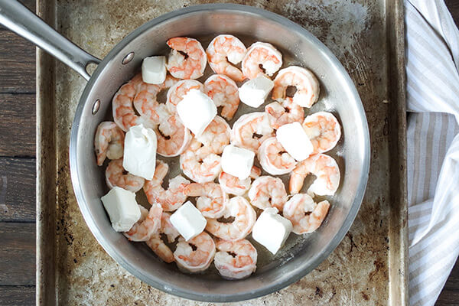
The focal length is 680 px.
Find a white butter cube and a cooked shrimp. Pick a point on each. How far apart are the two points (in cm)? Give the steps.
White butter cube: at (140, 151), depth ≈ 63.2 cm
Cooked shrimp: at (127, 106), depth ≈ 65.1 cm
Difference in the image plane ≈ 4.6 cm
Depth difference = 65.1 - 63.2 = 1.9 cm
Straight-line distance = √(difference in the image plane² + depth difference²) = √(4.6² + 1.9²) = 5.0 cm
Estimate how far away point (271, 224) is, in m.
0.631
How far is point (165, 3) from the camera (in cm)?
65.7
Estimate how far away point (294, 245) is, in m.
0.664
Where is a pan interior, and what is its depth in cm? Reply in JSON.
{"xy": [330, 101], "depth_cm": 66.3}
